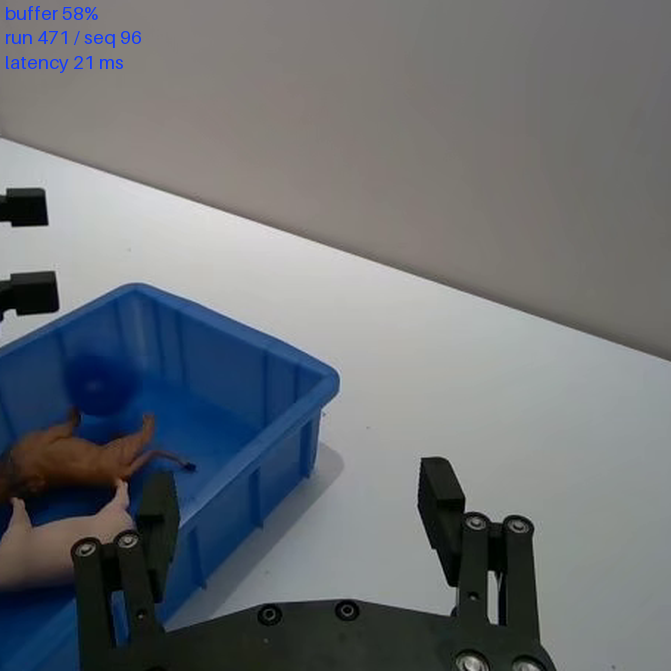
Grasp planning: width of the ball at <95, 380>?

4.7 centimeters

